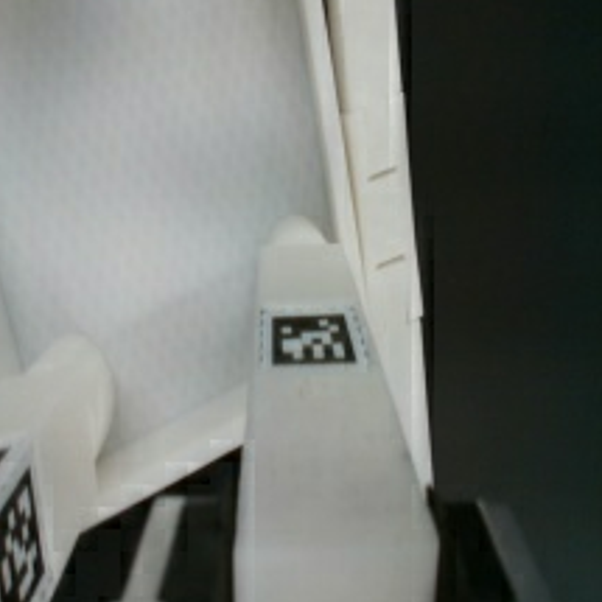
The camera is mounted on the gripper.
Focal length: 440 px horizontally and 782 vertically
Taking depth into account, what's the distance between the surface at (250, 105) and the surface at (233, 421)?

75 millimeters

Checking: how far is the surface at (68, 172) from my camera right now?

185 millimeters

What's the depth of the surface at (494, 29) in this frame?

196 millimeters

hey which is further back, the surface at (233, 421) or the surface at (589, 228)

The surface at (589, 228)

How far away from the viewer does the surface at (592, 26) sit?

200 millimeters

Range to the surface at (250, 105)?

187 millimeters

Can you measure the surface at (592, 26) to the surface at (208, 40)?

172 millimeters

